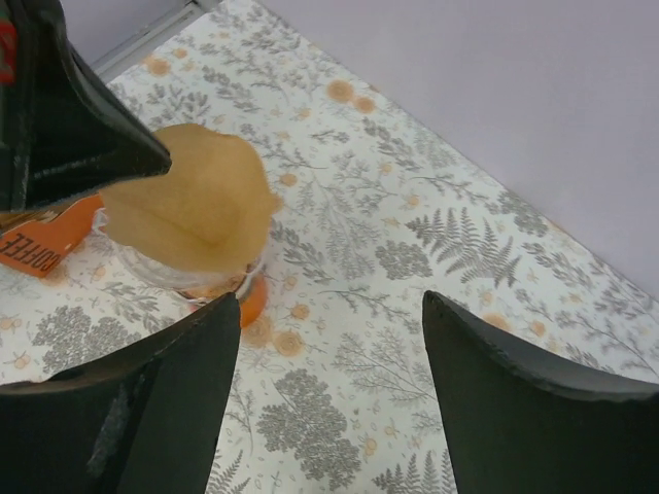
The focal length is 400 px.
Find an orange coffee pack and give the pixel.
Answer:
(41, 245)

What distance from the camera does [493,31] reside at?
0.410m

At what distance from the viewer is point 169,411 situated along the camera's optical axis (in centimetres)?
8.7

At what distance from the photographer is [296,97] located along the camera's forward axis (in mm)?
570

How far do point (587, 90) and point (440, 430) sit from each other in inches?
15.24

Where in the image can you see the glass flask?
(196, 280)

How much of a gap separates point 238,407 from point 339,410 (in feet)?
0.361

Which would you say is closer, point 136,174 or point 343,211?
point 136,174

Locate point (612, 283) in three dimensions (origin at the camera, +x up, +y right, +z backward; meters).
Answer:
(-0.043, 0.372, -0.533)

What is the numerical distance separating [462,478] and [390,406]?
0.366 m

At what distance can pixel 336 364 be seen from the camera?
460mm

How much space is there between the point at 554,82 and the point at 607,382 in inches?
17.03

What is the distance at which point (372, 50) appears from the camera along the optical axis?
0.539m

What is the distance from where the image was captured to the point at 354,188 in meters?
0.534

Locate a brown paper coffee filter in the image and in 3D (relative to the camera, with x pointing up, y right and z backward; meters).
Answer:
[191, 201], at (0.035, -0.100, -0.283)

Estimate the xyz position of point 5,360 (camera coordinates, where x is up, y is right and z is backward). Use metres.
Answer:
(-0.116, -0.348, -0.423)

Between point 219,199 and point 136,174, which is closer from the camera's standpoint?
point 136,174

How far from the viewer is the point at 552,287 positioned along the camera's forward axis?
0.521 m

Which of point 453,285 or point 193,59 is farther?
point 193,59

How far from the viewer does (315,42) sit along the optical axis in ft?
1.974
